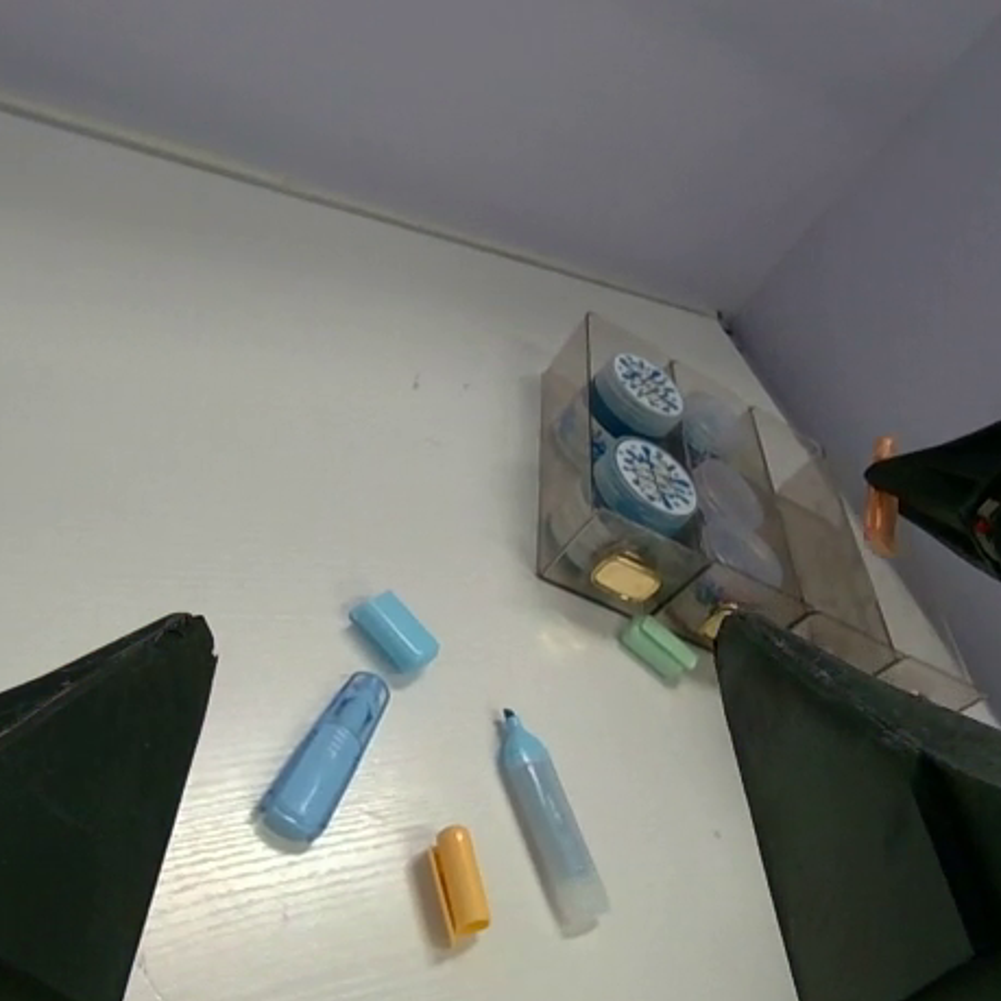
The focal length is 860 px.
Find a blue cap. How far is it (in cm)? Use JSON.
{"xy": [384, 620], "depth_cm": 40.5}
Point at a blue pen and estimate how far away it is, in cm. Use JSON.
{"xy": [563, 860], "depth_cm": 37.8}
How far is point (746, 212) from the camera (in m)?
0.857
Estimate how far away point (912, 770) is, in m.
0.081
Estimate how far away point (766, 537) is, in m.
0.636
